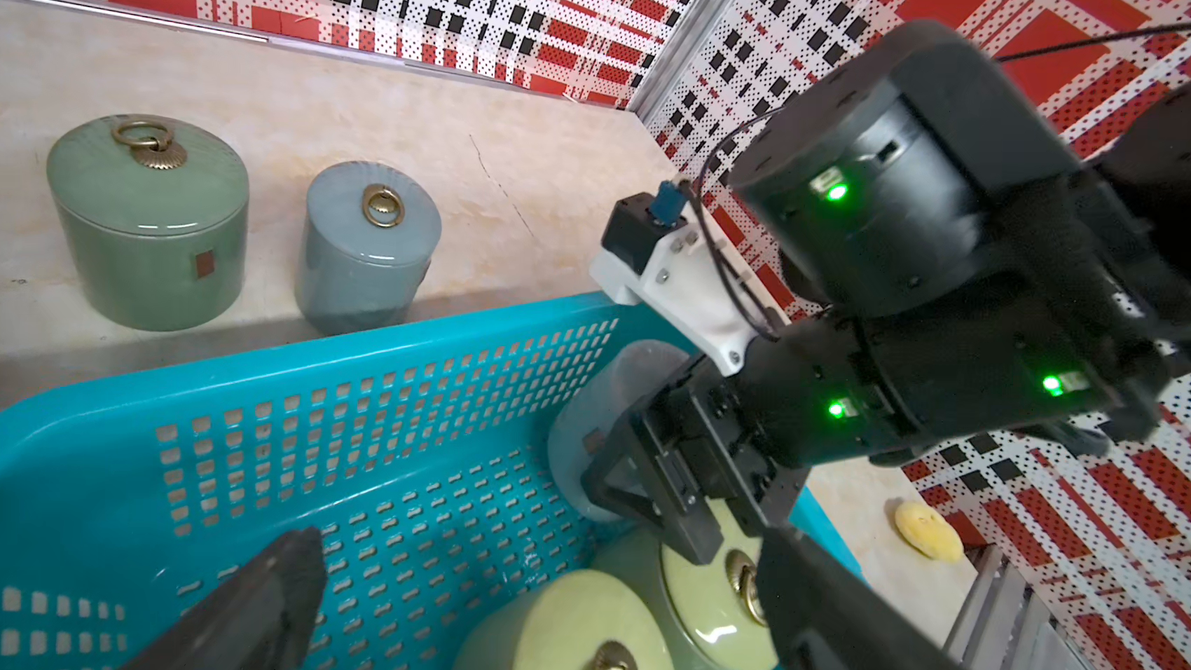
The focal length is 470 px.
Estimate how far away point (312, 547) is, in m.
0.094
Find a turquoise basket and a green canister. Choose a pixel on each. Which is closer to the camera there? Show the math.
Turquoise basket: pixel (99, 395), depth ≈ 15.7 cm
Green canister: pixel (150, 220), depth ≈ 22.4 cm
Depths: 15.7 < 22.4
Closer: turquoise basket
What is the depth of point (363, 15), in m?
0.557
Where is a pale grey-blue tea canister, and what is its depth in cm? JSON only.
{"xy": [586, 409], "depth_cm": 28.6}
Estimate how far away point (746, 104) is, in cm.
73.1
